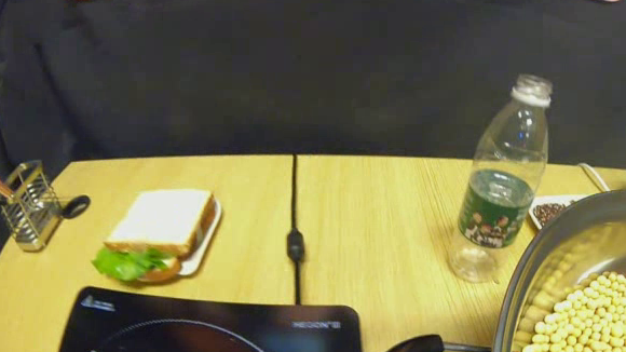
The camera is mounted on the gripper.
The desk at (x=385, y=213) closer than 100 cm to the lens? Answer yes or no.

Yes.

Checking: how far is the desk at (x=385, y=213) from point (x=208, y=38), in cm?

40.0 cm.

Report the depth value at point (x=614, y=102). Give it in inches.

17.7 in.

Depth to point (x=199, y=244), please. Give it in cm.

34.5 cm.

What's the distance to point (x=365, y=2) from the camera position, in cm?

43.0 cm.

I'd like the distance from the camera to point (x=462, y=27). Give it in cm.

43.1 cm.

